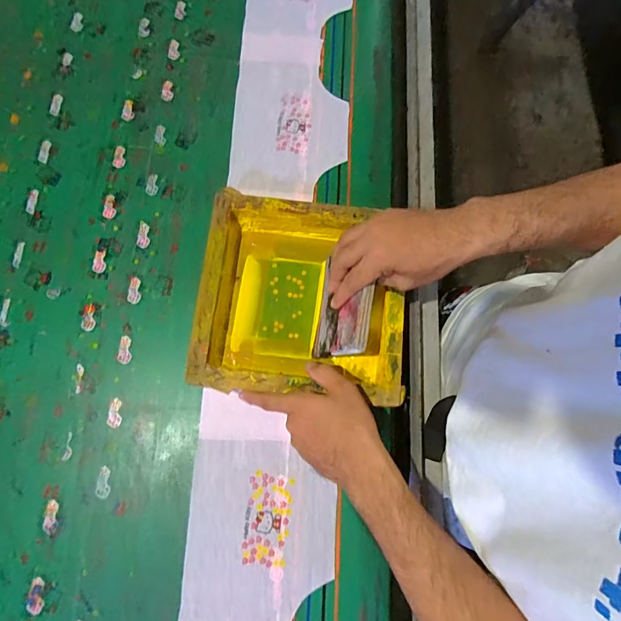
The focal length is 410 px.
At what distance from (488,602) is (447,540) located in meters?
0.051

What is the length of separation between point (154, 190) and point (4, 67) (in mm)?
337

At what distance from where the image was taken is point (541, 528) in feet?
0.893

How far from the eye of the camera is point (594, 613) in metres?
0.219

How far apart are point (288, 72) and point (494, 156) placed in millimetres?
1454

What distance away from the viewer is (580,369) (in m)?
0.263

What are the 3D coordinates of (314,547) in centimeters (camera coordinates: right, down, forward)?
(0.5, 27.1, 46.8)

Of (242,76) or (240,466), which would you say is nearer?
(240,466)

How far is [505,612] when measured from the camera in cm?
32.3

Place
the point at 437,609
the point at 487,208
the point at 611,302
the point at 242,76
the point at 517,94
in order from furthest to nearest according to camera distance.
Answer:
1. the point at 517,94
2. the point at 242,76
3. the point at 487,208
4. the point at 437,609
5. the point at 611,302

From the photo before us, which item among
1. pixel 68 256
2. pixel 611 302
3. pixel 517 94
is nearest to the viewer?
pixel 611 302

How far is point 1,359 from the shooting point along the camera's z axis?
51.1cm

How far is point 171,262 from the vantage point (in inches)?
21.57

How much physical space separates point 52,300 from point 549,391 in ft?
1.856

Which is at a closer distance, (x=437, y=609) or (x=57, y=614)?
(x=437, y=609)

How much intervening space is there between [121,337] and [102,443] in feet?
0.421

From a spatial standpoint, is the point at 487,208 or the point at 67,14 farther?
the point at 67,14

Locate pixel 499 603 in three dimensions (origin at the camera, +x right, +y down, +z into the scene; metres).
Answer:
(0.152, 0.236, 0.328)

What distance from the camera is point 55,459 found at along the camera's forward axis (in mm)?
480

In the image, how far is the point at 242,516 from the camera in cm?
47.4

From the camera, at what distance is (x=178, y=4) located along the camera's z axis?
667 millimetres

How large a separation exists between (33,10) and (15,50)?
0.088m

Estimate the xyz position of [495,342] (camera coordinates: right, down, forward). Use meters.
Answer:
(0.170, 0.030, 0.376)
